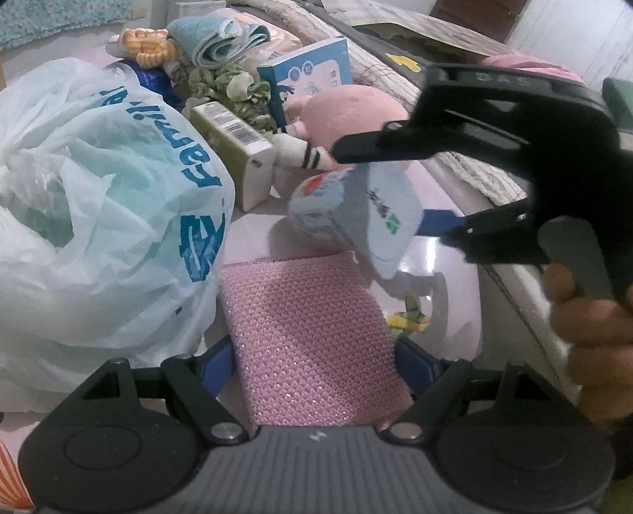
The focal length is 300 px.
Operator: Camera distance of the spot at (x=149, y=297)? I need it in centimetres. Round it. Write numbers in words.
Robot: Ten centimetres
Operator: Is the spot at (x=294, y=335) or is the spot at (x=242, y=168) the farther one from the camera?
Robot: The spot at (x=242, y=168)
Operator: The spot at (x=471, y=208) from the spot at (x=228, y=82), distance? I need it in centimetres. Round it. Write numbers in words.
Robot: Twenty-six centimetres
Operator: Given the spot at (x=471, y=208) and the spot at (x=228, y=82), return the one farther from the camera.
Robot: The spot at (x=471, y=208)
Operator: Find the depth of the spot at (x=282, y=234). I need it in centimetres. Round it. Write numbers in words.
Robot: Twenty-one centimetres
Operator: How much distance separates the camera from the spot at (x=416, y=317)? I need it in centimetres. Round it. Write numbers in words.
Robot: Twenty-one centimetres
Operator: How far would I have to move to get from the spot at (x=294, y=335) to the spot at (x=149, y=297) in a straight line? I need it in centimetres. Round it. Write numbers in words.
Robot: Seven centimetres
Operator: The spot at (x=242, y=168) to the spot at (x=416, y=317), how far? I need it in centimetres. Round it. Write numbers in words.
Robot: Sixteen centimetres
